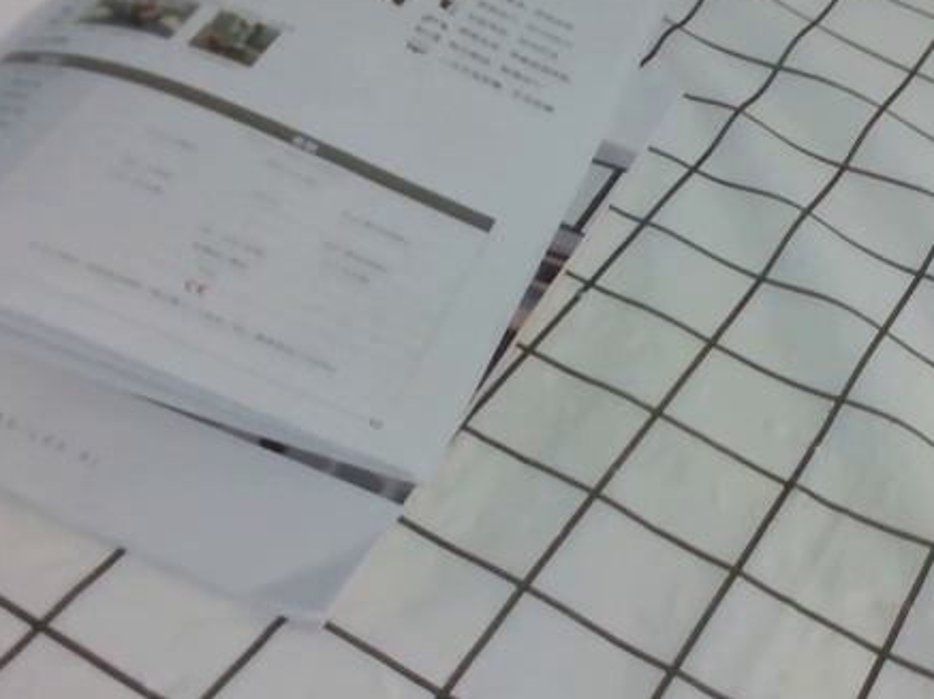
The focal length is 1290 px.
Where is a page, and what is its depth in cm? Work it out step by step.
Pixel: (298, 146)
Edge pixels: (26, 33), (540, 251)
Size in pixels = sqrt((540 - 26)**2 + (251 - 33)**2) = 558 px
Real size ~ 19.4 cm
Depth = focal length * real size / size in pixels = 1290 * 19.4 / 558 = 44.8 cm
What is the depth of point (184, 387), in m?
0.382
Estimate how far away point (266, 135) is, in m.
0.439
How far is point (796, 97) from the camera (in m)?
0.528
